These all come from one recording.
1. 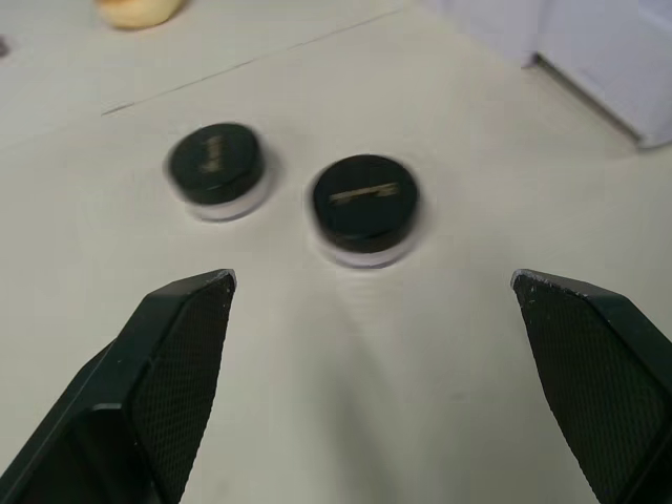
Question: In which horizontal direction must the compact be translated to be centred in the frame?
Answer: Right.

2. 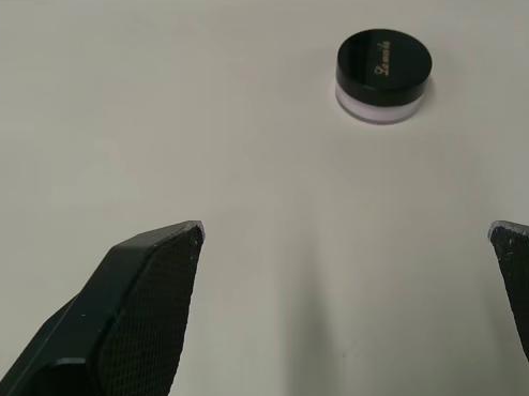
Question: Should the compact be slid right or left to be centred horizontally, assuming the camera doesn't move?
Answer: Left.

